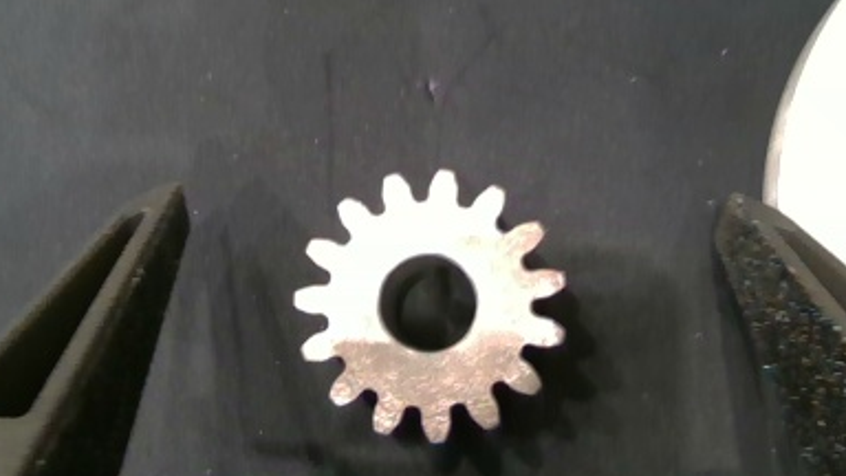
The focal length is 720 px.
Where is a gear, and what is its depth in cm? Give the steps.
Location: (430, 380)
Endpoints: (348, 242), (539, 388)
Apparent span = sqrt((539 - 348)^2 + (388 - 242)^2) = 240 px
Physical span: about 3.8 cm
Depth = focal length * physical span / apparent span = 720 * 3.8 / 240 = 11.4 cm
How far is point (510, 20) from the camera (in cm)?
14.0
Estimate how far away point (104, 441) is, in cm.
8.7
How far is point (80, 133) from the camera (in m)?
0.146
